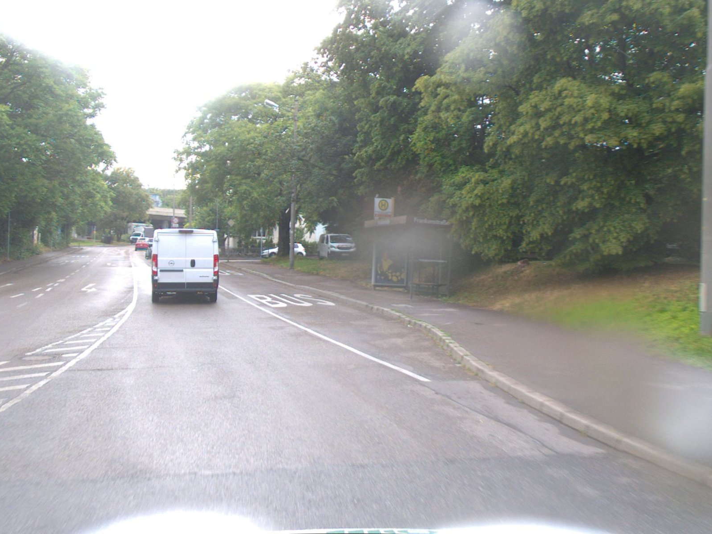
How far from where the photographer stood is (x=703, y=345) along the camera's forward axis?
10.8 meters

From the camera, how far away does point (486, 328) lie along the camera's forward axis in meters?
14.8

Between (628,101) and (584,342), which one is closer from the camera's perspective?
(584,342)

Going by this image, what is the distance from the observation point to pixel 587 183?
1730 centimetres

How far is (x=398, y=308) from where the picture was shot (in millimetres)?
19217

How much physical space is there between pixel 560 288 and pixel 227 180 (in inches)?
1609

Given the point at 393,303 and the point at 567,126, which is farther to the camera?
the point at 393,303

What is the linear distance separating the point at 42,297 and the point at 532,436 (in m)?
21.0

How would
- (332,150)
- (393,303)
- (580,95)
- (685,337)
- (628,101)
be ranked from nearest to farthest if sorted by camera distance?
(685,337) → (628,101) → (580,95) → (393,303) → (332,150)

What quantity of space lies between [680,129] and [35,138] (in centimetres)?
2869

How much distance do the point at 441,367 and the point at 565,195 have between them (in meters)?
9.87

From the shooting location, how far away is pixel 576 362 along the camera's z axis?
10211 millimetres

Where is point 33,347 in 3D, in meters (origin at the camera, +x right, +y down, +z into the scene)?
(-5.68, 1.34, 12.56)

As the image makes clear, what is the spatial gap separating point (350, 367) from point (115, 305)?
41.0ft

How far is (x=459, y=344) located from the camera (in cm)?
1214

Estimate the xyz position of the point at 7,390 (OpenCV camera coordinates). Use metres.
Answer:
(-4.22, 1.42, 8.64)

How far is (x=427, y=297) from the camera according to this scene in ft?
77.5

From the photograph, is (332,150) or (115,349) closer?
(115,349)

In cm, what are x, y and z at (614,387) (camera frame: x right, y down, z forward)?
(295, 131, 825)

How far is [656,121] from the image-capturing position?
1594 centimetres

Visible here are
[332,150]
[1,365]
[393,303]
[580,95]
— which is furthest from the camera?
[332,150]

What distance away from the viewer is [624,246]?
65.8 feet

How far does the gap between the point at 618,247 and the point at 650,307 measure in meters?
5.95
